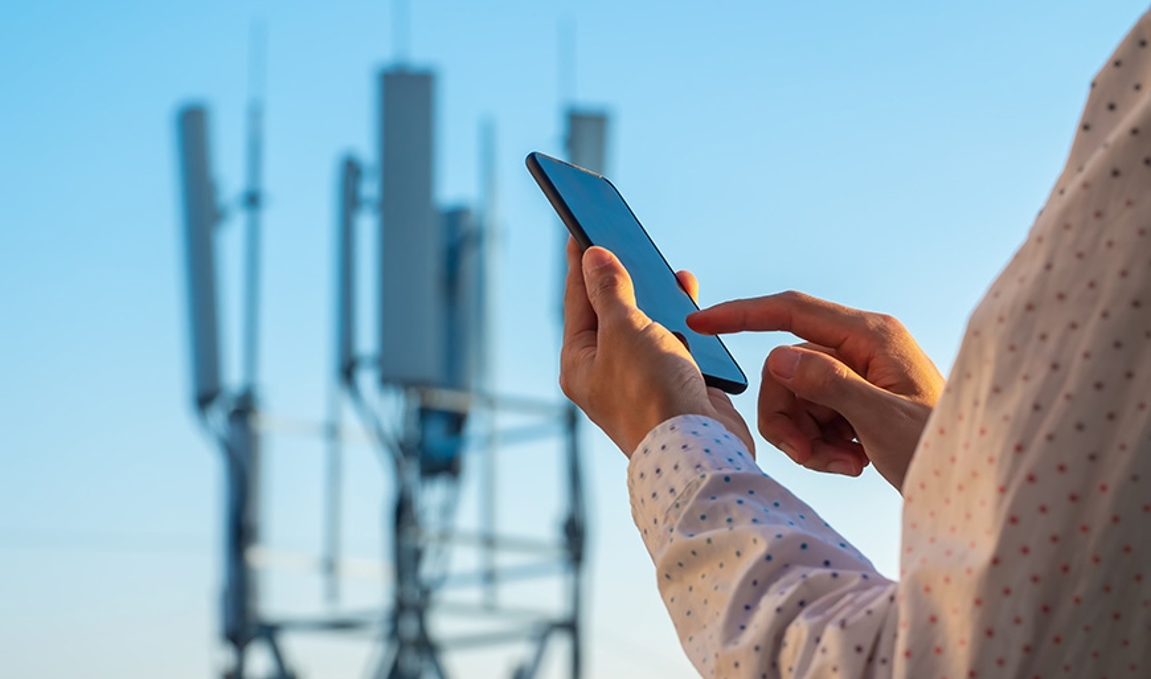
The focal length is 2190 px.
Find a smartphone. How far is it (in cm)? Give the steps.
Pixel: (635, 256)
Endpoints: (537, 152), (741, 391)
Size in pixels = sqrt((741 - 537)^2 + (391 - 152)^2) = 314 px
Real size: about 14.5 cm
Distance = focal length * real size / size in pixels = 2190 * 14.5 / 314 = 101.1 cm
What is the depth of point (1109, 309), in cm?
66.5
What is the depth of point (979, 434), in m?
0.679
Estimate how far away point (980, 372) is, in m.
0.682
